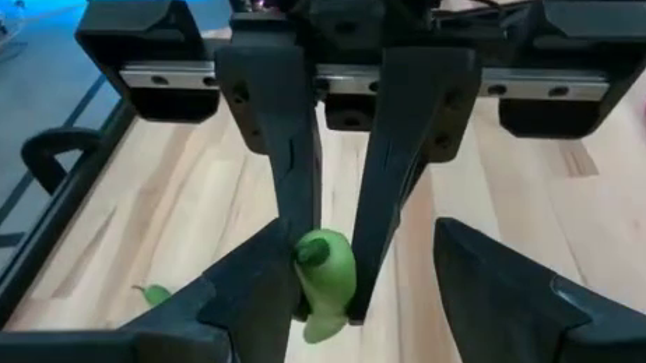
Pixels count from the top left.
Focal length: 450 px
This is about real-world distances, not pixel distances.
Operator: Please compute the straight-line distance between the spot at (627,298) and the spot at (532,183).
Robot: About 11.0 centimetres
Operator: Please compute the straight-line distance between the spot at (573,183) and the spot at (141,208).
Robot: About 38.7 centimetres
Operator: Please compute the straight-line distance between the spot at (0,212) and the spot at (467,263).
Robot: About 230.2 centimetres
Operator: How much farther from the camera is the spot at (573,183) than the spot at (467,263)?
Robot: About 27.0 centimetres
